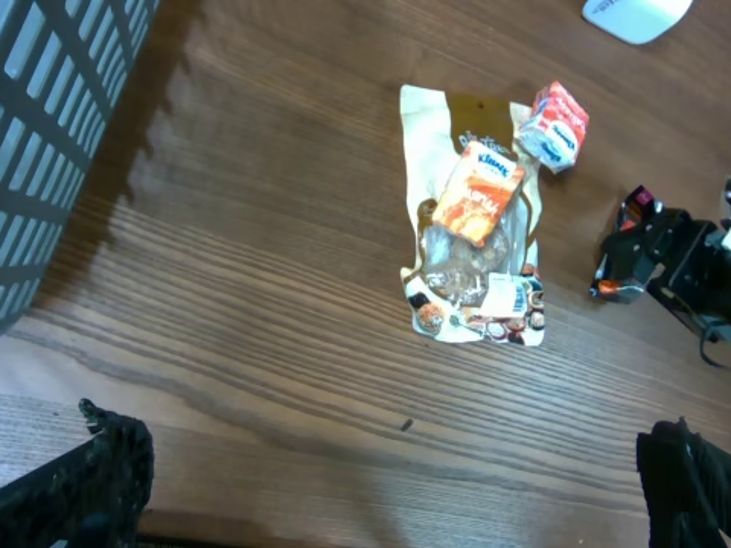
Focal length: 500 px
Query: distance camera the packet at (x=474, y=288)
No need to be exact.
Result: Roughly 43cm from the viewpoint.
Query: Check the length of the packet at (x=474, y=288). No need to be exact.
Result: Roughly 22cm.
